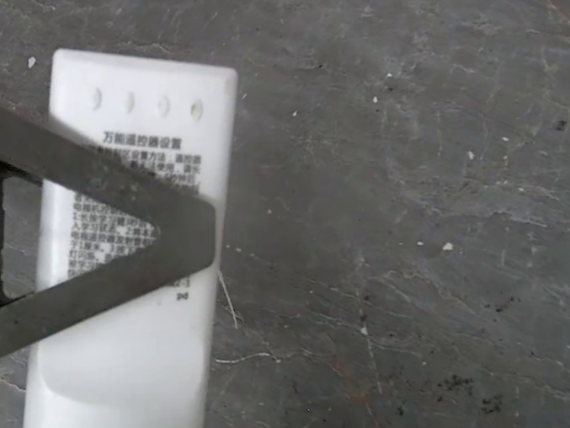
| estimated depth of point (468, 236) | 41.3 cm |
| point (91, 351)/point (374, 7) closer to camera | Point (91, 351) |
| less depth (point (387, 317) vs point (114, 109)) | Point (114, 109) |
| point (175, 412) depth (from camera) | 14.3 cm |
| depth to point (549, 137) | 45.7 cm |
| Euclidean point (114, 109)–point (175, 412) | 7.5 cm |
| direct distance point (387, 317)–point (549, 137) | 17.1 cm |
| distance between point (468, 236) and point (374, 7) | 19.3 cm |
